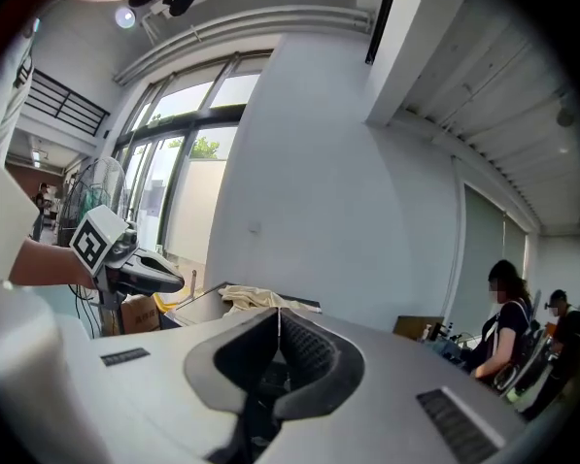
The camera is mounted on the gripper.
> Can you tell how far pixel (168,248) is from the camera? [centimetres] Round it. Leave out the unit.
149
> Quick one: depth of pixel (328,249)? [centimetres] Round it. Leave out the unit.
106
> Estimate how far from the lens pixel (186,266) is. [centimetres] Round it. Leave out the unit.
145
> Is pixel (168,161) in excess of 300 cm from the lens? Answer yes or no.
No.
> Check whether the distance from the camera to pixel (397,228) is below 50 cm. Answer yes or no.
No.
